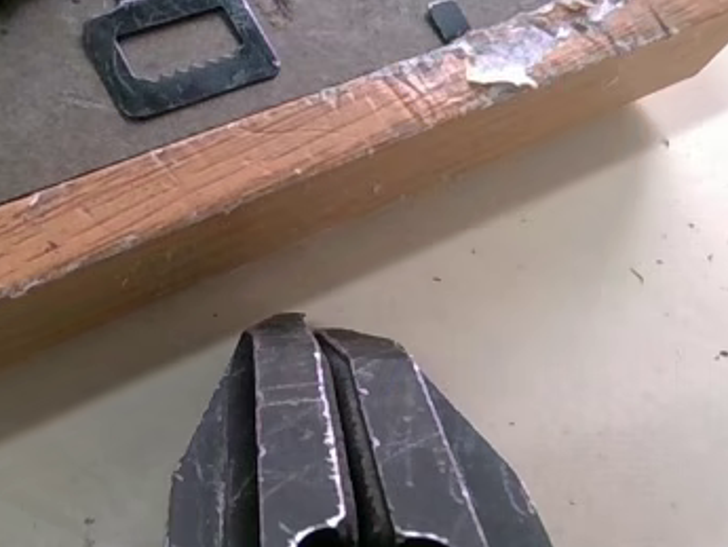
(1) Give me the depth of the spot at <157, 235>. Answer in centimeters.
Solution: ~9.7 cm
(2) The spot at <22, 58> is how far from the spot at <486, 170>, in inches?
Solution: ~2.9 in
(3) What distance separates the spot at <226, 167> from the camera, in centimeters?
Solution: ~10.3 cm
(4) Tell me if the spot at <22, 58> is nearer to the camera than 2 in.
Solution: no
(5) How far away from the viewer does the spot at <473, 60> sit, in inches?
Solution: ~4.8 in
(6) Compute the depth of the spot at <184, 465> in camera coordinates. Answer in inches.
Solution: ~2.9 in
